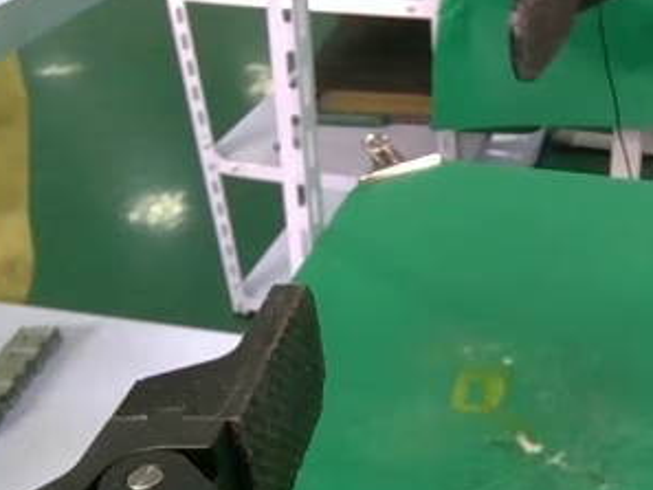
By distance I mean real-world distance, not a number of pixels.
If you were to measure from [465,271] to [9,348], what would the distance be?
380mm

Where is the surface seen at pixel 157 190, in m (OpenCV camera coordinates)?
(-0.387, -0.132, 2.463)

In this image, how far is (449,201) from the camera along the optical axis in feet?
2.615

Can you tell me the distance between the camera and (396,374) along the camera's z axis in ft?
2.036

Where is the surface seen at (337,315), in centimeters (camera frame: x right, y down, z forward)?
(1.1, 4.9, 67.9)

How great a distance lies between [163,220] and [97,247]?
156 mm

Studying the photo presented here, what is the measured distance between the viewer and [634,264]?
2.293 feet

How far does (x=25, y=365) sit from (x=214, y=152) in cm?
107.5

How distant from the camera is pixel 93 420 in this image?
78.4cm

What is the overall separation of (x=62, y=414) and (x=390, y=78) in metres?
1.409

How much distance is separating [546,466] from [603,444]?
0.039 m

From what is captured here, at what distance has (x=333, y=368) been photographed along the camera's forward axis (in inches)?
24.91

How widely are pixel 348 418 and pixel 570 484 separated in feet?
0.465

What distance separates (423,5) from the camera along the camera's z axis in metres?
1.533

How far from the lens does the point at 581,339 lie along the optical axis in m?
0.633

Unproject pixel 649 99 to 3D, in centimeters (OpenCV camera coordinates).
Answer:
(47.3, -21.6, 134.9)

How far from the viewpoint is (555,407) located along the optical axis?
1.901 feet

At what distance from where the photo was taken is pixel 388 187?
0.821 meters
